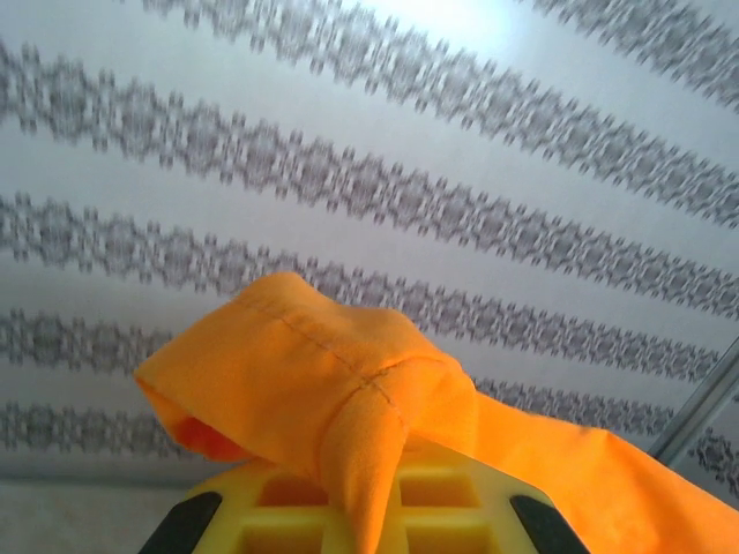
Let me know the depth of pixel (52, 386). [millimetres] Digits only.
541
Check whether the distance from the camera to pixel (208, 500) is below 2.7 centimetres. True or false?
False.
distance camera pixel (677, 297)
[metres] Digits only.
0.720
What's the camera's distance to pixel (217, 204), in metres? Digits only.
0.490
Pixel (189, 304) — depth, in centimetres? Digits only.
53.5
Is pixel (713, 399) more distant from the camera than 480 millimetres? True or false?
True.
